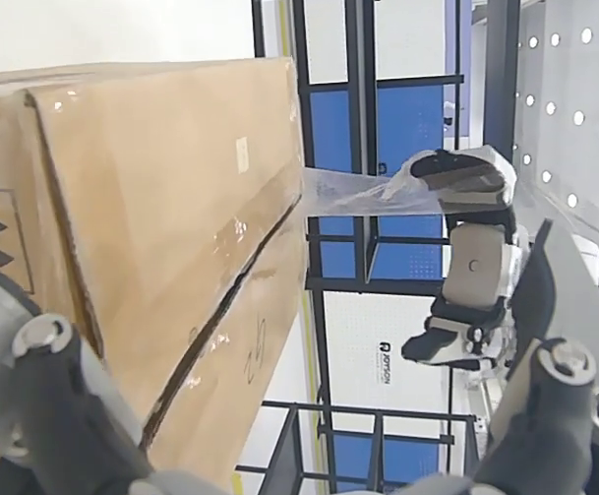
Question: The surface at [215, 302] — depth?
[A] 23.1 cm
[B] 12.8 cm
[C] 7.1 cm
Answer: A

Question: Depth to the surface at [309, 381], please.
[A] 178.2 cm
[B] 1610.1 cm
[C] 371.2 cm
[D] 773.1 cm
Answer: C

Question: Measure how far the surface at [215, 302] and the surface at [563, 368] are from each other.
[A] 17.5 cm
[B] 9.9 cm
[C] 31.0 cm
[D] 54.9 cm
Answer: A

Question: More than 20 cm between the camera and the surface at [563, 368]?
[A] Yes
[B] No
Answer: B

